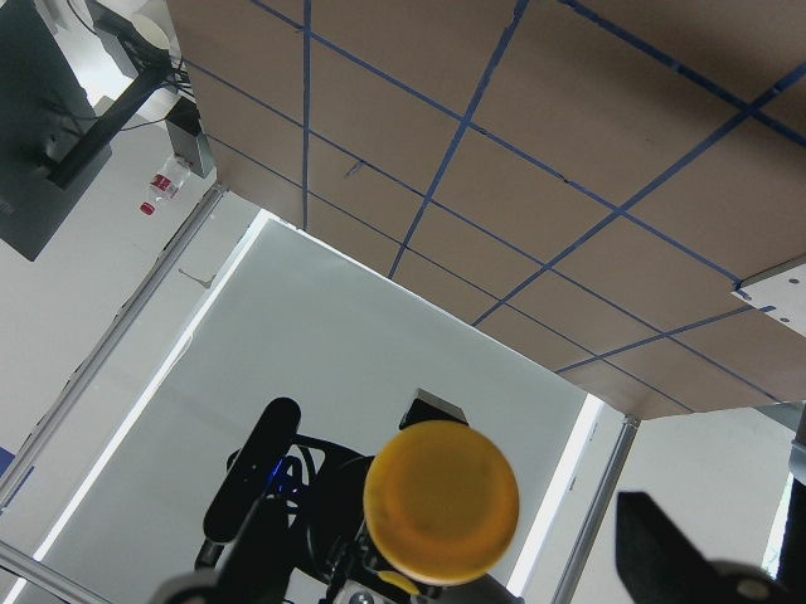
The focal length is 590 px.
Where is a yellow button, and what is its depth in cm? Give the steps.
Position in the image: (441, 490)
Endpoints: (385, 446), (498, 559)
Size in the image = sqrt((498 - 385)^2 + (559 - 446)^2) = 160 px
Physical size: about 4.9 cm
Distance = focal length * physical size / size in the image = 590 * 4.9 / 160 = 18.1 cm
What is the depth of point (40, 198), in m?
1.18
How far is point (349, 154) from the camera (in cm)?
100.2
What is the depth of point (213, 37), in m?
0.89
